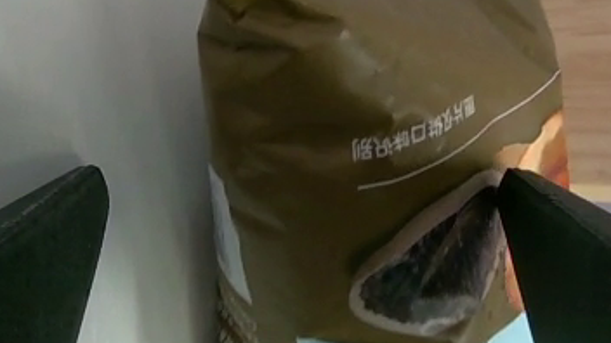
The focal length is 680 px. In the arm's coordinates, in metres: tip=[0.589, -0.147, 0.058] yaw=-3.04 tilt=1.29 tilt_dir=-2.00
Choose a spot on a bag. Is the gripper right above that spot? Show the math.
Bag: pixel (379, 73)
Where the gripper would land: (306, 189)
Error right in the image ≈ -0.020 m (measured parallel to the ground, though from here the point appears right of the landing spot)
Error up in the image ≈ 0.021 m
Image right, in the arm's axes = (cos(yaw), sin(yaw)) = (cos(-3.04), sin(-3.04)) = (-0.995, -0.101)
Image up, in the arm's axes = (-sin(yaw), cos(yaw)) = (0.101, -0.995)
Move = error right · image right + error up · image up = -0.020 · (-0.995, -0.101) + 0.021 · (0.101, -0.995) = (0.022, -0.019) m
New position = tip + move = (0.589, -0.147) + (0.022, -0.019) = (0.611, -0.166) m
Distance to move = √(0.022² + (-0.019)²) = 0.029 m
Lined up (within 0.02 m)? 0.029 ≥ 0.02, so no
